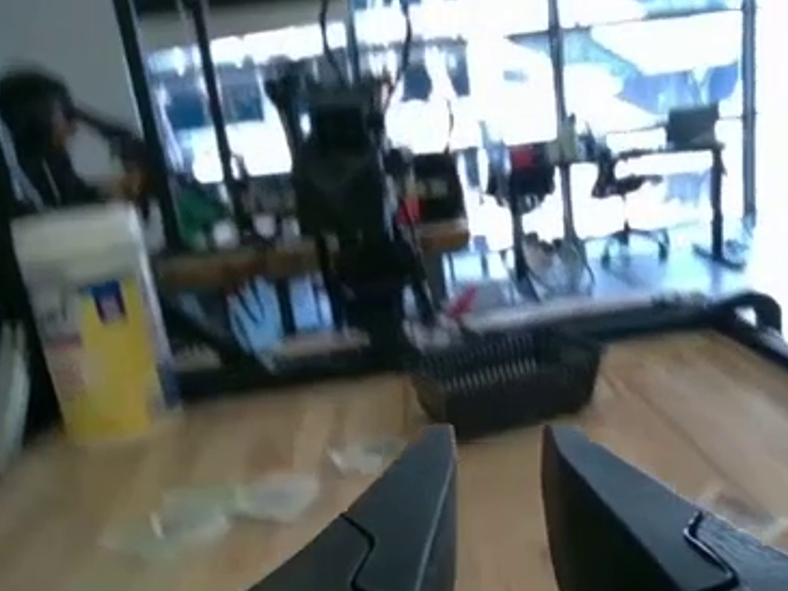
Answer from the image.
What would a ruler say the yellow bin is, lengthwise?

~0.211 meters.

